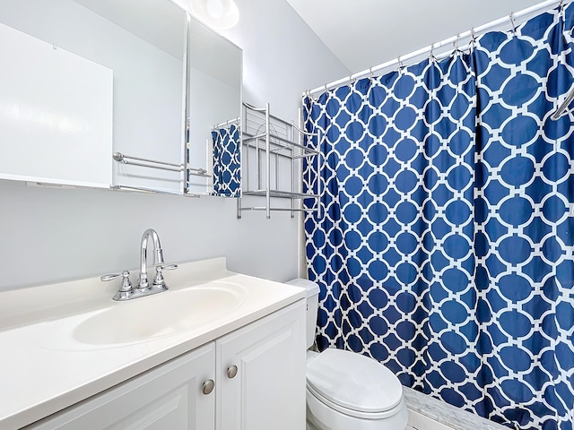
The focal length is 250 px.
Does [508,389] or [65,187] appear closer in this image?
[65,187]

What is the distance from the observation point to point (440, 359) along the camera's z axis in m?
1.36

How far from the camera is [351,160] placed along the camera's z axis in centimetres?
163

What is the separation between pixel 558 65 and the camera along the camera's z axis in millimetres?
1064

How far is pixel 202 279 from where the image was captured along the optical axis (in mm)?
1100

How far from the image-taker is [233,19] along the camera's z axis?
4.10 ft

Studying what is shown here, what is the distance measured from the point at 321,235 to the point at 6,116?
1.51 meters

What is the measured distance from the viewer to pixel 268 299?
0.83 metres

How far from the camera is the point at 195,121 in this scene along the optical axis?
1.11 m

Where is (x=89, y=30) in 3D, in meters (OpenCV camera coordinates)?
(-0.65, -0.61, 0.83)

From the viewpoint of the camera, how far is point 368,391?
3.44 ft

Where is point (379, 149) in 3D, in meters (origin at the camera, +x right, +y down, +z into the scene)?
(0.56, -0.40, 1.52)

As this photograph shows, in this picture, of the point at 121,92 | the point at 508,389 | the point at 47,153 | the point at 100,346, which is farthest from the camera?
the point at 508,389

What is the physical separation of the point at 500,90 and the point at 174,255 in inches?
65.4

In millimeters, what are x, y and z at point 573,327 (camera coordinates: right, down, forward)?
(1189, 467, 1048)

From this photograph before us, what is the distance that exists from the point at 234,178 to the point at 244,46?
2.50 ft

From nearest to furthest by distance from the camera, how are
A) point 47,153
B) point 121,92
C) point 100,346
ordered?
point 100,346 → point 47,153 → point 121,92

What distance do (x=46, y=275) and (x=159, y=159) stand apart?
0.52 meters

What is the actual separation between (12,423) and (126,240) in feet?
2.10

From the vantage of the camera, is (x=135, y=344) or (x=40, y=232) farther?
(x=40, y=232)

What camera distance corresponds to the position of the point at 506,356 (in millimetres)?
1197

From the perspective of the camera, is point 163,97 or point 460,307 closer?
point 163,97

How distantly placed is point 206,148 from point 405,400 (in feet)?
5.53
